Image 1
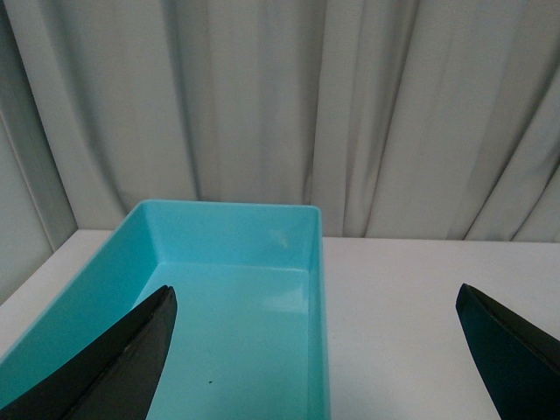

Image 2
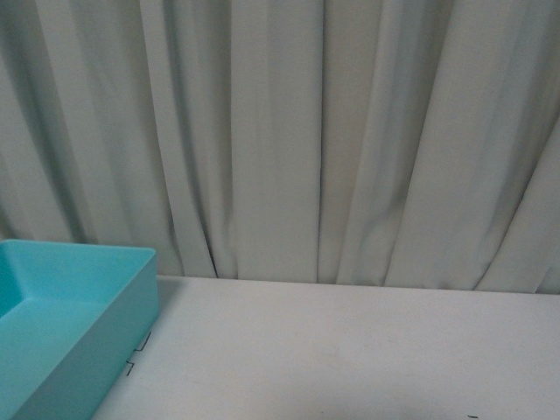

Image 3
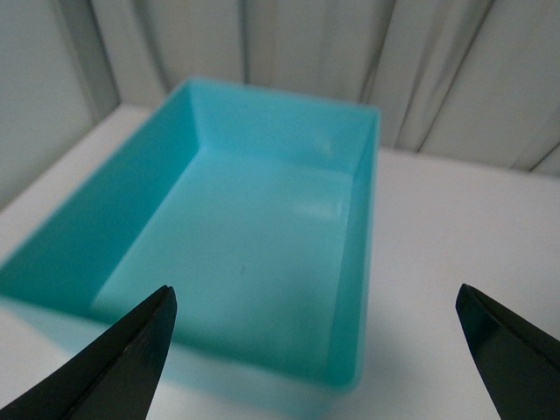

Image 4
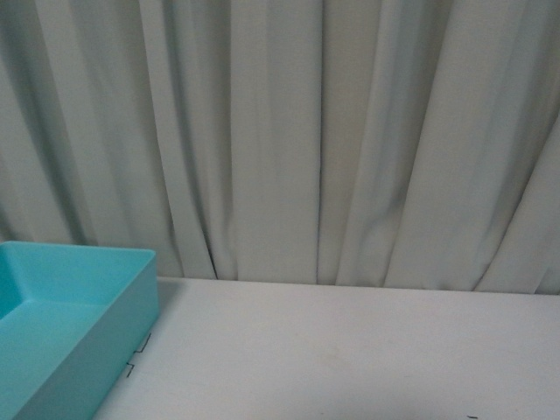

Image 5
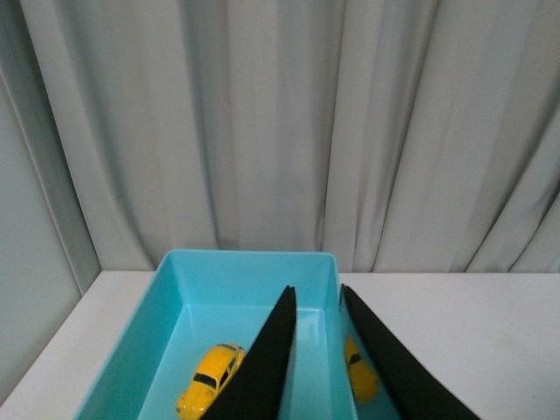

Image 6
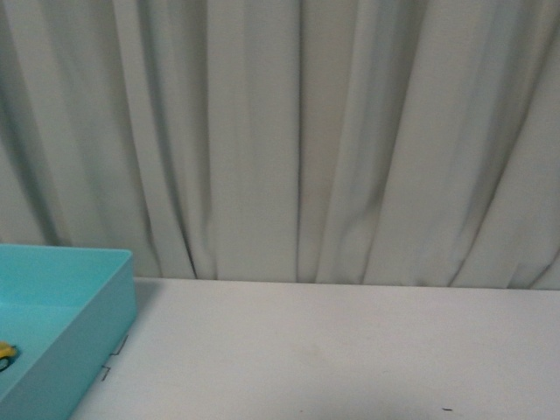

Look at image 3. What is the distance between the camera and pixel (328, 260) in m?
Roughly 0.371 m.
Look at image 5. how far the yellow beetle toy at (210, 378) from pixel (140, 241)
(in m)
They're about 0.282 m apart.
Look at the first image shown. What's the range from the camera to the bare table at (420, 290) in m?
The depth is 0.473 m.
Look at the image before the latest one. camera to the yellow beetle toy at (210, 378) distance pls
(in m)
The yellow beetle toy at (210, 378) sits about 0.371 m away.
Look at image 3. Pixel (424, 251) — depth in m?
Its depth is about 0.398 m.
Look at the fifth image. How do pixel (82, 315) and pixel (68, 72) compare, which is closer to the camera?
Pixel (68, 72), it seems.
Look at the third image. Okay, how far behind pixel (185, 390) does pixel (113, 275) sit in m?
Just about 0.063 m.
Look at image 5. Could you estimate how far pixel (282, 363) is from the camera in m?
Estimated at 0.069 m.
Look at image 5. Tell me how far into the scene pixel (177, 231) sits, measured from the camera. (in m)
Close to 0.539 m.
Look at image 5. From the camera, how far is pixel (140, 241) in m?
Around 0.568 m.
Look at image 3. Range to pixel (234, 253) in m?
0.371 m from the camera.
